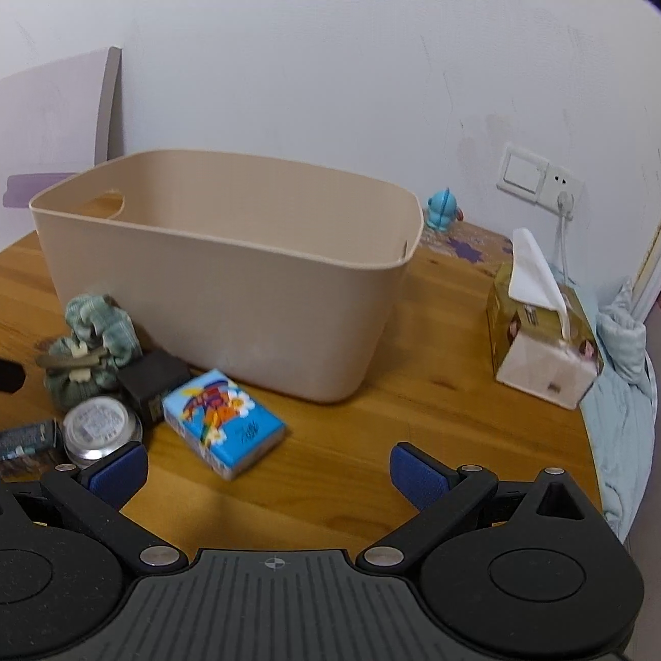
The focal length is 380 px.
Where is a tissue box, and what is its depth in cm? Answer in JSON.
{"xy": [222, 423], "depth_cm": 22.4}
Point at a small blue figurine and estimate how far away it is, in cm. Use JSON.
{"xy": [443, 207], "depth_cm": 52.8}
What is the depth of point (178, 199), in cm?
40.1
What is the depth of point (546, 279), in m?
0.293
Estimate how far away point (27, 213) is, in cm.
78.1
